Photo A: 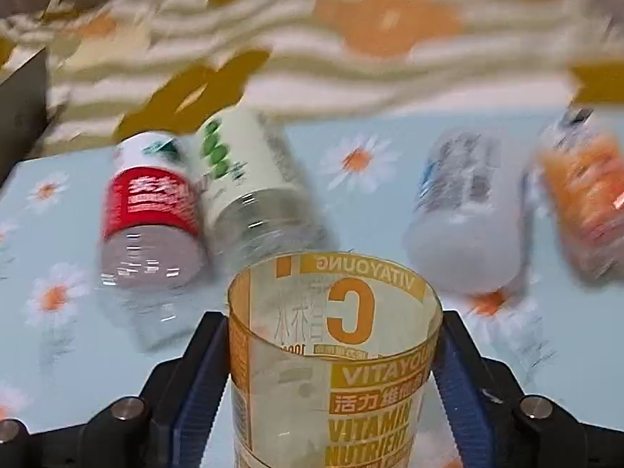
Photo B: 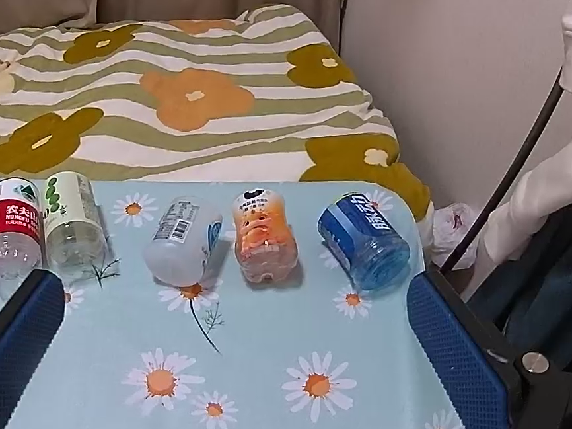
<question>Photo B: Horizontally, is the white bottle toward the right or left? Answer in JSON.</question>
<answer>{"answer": "left"}</answer>
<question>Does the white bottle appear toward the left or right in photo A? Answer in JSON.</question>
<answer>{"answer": "right"}</answer>
